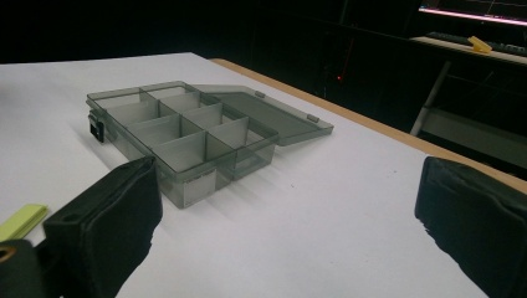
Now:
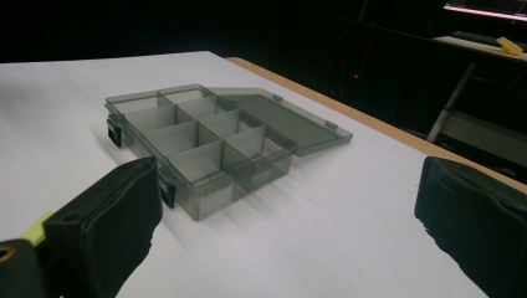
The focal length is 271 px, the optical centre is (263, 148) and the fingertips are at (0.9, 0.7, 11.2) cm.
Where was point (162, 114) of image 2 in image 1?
[144, 109]
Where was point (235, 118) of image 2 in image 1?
[218, 111]
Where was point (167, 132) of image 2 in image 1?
[150, 124]
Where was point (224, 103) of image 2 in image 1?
[207, 99]
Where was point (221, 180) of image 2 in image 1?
[204, 167]
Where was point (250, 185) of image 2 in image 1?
[233, 172]
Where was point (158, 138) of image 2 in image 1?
[141, 130]
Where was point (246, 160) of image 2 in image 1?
[229, 150]
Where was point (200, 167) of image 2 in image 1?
[184, 157]
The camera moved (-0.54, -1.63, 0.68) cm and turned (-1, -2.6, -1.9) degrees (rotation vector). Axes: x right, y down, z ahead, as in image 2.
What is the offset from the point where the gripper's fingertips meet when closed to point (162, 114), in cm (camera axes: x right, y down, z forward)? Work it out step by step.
Same point in image 1: (144, 109)
Lens distortion: small
Corrected for the turn = (144, 109) rotated by (1, 2.6, 1.9) degrees = (159, 101)
Parallax in y = 101 - 114 = -13 px
Pixels from centre = 101 - 148 = -47 px
Depth = (focal length * move down - pixels from centre * move ahead) / parallax = (271 * (-1.63) - (-47) * 0.68) / (-13) = (-441.73 - (-31.96)) / (-13) = -409.77 / (-13) = 31.5 cm
Right of the camera = (x - centre x) * depth / focal length = (162 - 263) * 31.5 / 271 = -11.7 cm
Down from the camera = (y - centre y) * depth / focal length = (114 - 148) * 31.5 / 271 = -4.0 cm
From the fingertips = (right, down, depth) - fingertips = (-11.7, -4.0, 31.5) - (0.9, 0.7, 11.2) = (-12.6, -4.7, 20.3) cm
If I closed now, would that point be between the fingertips? no
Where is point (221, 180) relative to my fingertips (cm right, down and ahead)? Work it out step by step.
Same point in image 1: (204, 167)
Lens distortion: small
Corrected for the turn = (204, 167) rotated by (1, 2.6, 1.9) degrees = (216, 160)
Parallax in y = 160 - 180 = -20 px
Pixels from centre = 160 - 148 = 12 px
Depth = (focal length * move down - pixels from centre * move ahead) / parallax = (271 * (-1.63) - 12 * 0.68) / (-20) = (-441.73 - 8.16) / (-20) = -449.89 / (-20) = 22.5 cm
Right of the camera = (x - centre x) * depth / focal length = (221 - 263) * 22.5 / 271 = -3.5 cm
Down from the camera = (y - centre y) * depth / focal length = (180 - 148) * 22.5 / 271 = 2.7 cm
From the fingertips = (right, down, depth) - fingertips = (-3.5, 2.7, 22.5) - (0.9, 0.7, 11.2) = (-4.4, 2.0, 11.3) cm
If I closed now, would that point be between the fingertips? no
